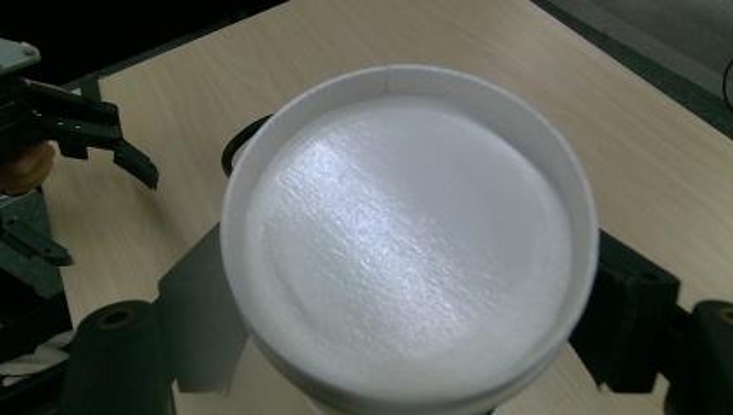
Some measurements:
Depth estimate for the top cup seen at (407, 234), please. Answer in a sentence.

The estimated depth of the top cup seen at (407, 234) from the camera is 7.4 cm.

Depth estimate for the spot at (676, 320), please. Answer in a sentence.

The estimated depth of the spot at (676, 320) from the camera is 6.7 cm.

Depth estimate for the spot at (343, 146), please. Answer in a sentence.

The estimated depth of the spot at (343, 146) from the camera is 8.4 cm.

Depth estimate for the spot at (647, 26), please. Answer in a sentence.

The estimated depth of the spot at (647, 26) from the camera is 136.6 cm.

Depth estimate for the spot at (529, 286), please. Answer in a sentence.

The estimated depth of the spot at (529, 286) from the camera is 6.8 cm.

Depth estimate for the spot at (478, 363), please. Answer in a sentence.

The estimated depth of the spot at (478, 363) from the camera is 6.1 cm.

